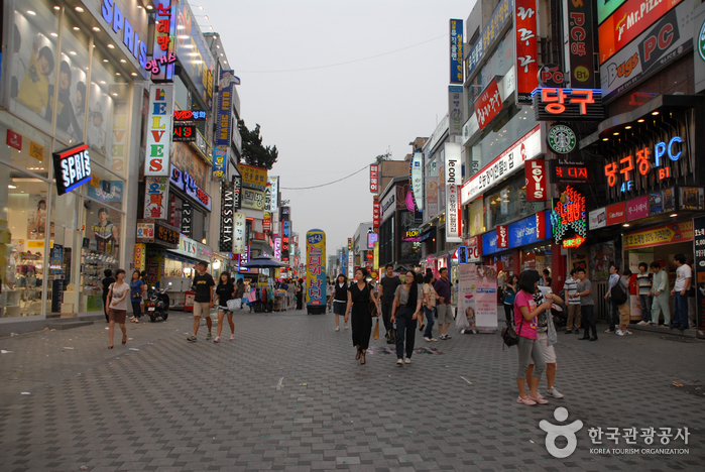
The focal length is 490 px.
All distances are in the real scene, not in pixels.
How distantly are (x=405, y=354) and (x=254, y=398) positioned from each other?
4047 mm

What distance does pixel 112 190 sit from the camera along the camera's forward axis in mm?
18984

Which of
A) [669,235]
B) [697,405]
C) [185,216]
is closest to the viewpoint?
[697,405]

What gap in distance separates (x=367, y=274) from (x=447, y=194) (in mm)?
23945

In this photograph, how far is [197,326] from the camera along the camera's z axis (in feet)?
38.8

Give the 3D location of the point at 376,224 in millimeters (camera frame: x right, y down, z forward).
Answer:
(3649, -1748, 74188)

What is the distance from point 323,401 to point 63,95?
1383 cm

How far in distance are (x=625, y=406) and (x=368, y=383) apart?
324 cm

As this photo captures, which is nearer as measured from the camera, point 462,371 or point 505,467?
point 505,467

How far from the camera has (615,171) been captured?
49.7ft

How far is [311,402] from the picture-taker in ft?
19.4

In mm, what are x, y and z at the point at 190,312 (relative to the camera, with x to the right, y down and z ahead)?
(-7878, 3694, 23875)

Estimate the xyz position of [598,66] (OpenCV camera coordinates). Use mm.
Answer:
(8243, -5693, 16484)

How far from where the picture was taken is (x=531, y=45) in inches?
741

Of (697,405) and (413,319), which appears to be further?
(413,319)

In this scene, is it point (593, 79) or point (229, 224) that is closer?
point (593, 79)

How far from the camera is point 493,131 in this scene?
88.0 feet

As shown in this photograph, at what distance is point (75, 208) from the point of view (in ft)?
52.0

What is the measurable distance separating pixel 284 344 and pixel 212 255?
2757cm

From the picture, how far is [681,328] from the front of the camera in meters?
11.5

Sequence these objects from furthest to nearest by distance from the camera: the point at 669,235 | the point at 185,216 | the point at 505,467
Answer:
1. the point at 185,216
2. the point at 669,235
3. the point at 505,467

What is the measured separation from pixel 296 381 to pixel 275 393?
0.77m

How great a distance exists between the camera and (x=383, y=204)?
70250 millimetres
